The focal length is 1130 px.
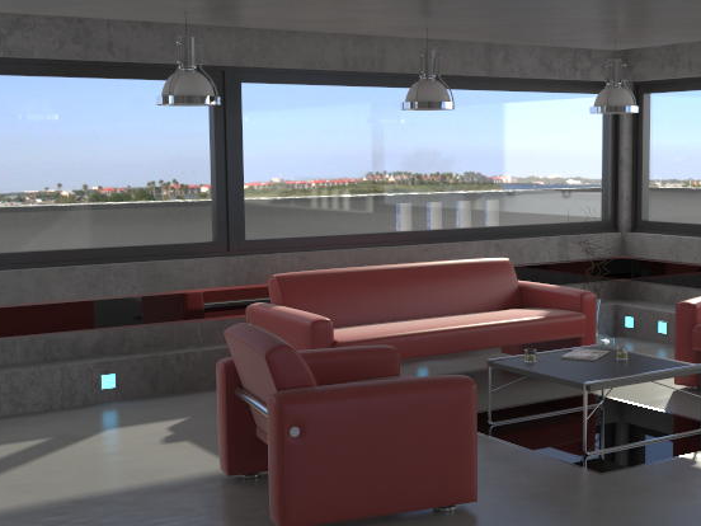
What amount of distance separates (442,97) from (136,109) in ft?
7.92

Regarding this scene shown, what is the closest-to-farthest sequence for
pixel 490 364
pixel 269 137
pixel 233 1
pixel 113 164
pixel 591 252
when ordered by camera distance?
pixel 233 1, pixel 490 364, pixel 113 164, pixel 269 137, pixel 591 252

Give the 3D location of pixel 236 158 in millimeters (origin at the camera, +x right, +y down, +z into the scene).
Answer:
(-901, -835, 9089)

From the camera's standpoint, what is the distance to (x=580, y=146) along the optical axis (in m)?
11.0

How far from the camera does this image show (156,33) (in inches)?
338

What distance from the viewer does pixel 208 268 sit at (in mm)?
8932

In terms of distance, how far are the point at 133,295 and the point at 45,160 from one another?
3.87 feet

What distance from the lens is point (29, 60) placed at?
8.20 m

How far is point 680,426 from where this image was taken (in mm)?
7168

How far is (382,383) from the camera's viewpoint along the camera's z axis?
17.7ft

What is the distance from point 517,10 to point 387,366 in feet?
7.72

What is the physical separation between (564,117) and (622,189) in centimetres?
98

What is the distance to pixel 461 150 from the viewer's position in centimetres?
1027

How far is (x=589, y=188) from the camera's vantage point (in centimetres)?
1109

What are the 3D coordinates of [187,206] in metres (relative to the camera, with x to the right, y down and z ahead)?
(-1.28, -0.44, 8.97)

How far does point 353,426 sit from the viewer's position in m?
5.28

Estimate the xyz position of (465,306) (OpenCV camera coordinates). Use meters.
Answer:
(0.94, 0.36, 9.12)

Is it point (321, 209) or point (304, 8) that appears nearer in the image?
point (304, 8)

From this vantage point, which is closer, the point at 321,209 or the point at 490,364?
the point at 490,364

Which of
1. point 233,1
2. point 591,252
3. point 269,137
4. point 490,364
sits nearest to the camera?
point 233,1

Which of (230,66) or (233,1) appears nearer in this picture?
(233,1)

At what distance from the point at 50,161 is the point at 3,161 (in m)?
0.33

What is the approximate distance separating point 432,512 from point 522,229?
215 inches
